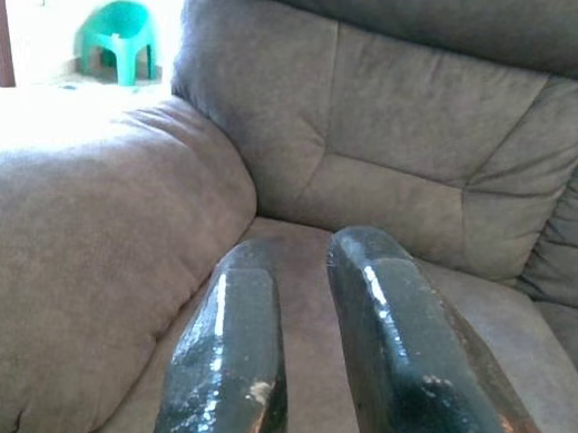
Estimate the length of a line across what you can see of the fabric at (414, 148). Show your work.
True size ≈ 64.1 cm
Endpoints: (174, 86), (564, 188)
Size in the image = √((564 - 174)² + (188 - 86)²) = 403 px
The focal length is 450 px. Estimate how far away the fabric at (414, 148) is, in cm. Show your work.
Distance = focal length × true size / size in the image = 450 × 64.1 / 403 = 71.6 cm
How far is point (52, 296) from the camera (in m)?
0.348
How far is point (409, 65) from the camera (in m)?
0.677
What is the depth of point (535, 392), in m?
0.495
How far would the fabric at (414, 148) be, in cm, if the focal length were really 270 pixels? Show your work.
Distance = focal length × true size / size in the image = 270 × 64.1 / 403 = 42.9 cm
